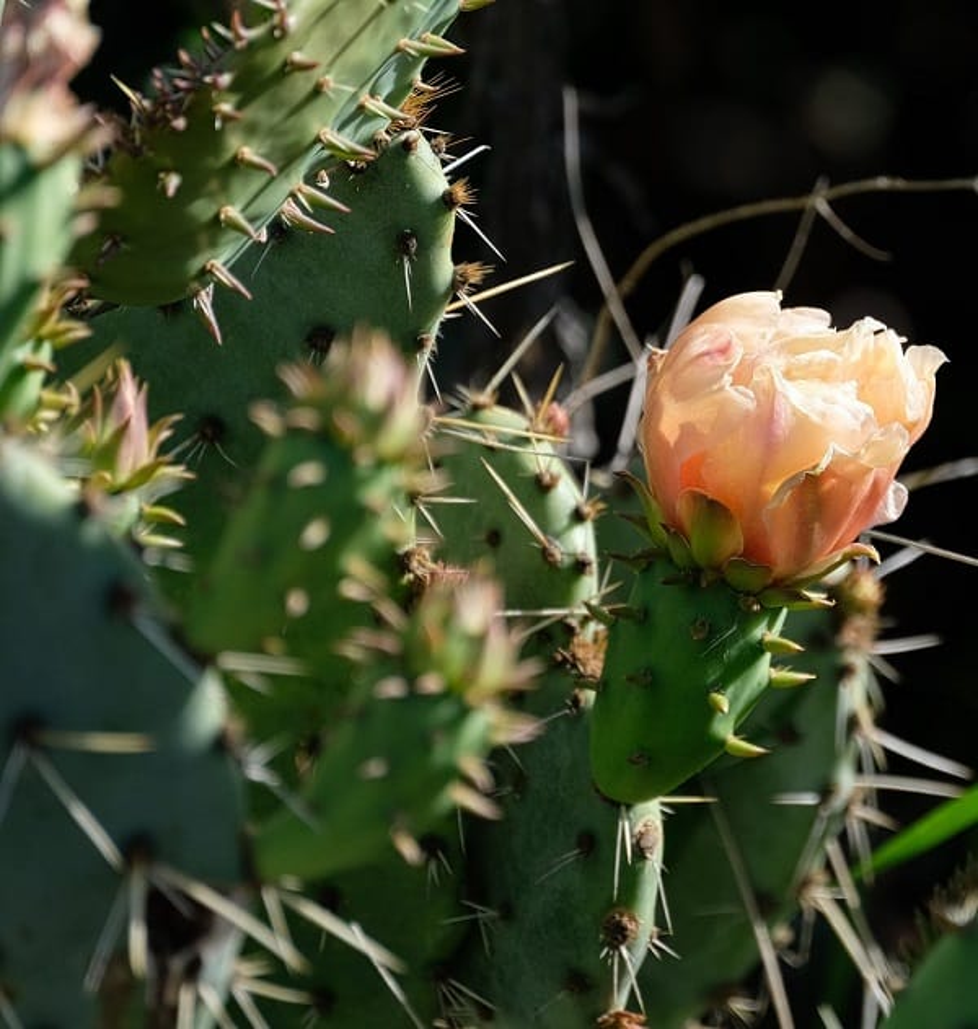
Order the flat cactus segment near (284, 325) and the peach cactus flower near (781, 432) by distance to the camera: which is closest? the peach cactus flower
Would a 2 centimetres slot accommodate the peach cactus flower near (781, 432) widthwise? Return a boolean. false
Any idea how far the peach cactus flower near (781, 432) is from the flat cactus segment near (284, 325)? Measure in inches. 4.8 inches
